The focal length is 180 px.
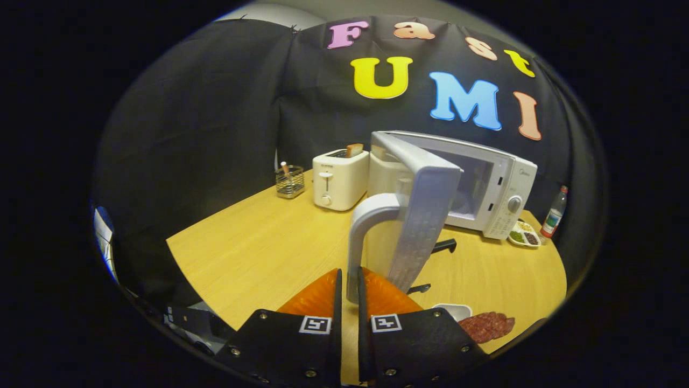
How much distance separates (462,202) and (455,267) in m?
0.21

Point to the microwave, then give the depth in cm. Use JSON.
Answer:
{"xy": [496, 184], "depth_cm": 27.7}

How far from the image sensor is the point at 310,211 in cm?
49.9

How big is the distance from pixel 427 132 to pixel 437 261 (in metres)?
0.65

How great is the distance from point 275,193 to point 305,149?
426 mm

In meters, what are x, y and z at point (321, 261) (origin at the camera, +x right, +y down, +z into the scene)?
(-0.054, 0.130, 0.311)

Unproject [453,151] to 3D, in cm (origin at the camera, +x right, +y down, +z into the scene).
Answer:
(21.5, -11.7, 30.7)

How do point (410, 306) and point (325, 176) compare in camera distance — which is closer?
point (410, 306)

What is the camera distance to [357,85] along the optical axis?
0.70m

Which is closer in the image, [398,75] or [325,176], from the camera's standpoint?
[325,176]

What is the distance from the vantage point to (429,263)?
294 mm

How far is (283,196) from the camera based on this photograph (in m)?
0.57

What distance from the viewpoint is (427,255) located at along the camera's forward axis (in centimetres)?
11.3

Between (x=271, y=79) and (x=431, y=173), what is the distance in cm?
109.6

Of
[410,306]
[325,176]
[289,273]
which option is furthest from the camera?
[325,176]

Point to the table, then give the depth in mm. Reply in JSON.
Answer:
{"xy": [258, 254], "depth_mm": 320}

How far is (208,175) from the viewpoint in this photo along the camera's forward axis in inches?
24.36

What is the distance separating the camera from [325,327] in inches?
2.33

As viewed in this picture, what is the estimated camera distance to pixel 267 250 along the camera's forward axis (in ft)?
1.10

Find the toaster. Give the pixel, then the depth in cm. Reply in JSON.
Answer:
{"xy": [339, 179], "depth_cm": 44.5}
